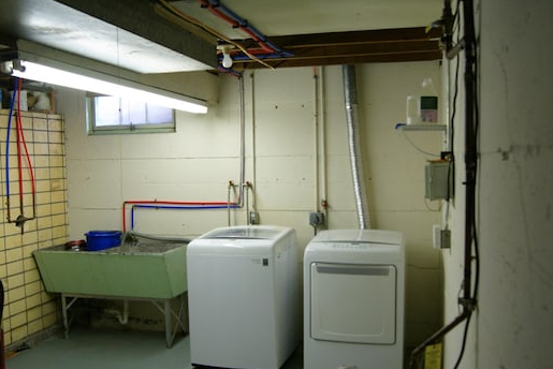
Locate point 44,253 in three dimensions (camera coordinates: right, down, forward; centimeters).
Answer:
(-207, 62, 469)

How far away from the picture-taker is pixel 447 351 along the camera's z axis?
3017mm

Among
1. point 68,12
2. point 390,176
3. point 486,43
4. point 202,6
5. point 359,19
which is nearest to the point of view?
point 486,43

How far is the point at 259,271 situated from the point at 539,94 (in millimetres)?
3124

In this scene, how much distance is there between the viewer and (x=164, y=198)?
5.10 m

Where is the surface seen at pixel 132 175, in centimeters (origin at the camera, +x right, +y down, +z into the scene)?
(-140, -9, 517)

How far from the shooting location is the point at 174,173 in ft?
16.6

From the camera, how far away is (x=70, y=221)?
5320 millimetres

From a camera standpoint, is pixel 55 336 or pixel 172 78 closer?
pixel 172 78

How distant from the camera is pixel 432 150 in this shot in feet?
14.7

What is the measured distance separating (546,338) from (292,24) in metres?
2.41

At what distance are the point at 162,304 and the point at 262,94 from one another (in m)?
2.15

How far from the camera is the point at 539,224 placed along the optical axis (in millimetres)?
973

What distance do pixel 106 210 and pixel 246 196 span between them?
145 centimetres

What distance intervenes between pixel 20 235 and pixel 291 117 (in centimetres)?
262

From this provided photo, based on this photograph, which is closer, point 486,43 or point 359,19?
point 486,43

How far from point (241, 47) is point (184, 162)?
1.88m

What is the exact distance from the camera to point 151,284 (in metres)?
4.50

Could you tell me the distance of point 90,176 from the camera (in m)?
5.24

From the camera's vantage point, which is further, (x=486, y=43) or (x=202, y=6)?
(x=202, y=6)

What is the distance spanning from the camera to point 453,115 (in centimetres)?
221

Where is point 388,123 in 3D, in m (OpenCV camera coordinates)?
(0.94, -0.51, 4.59)

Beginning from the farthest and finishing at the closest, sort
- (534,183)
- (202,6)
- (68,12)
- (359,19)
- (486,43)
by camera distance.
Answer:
(359,19), (202,6), (68,12), (486,43), (534,183)
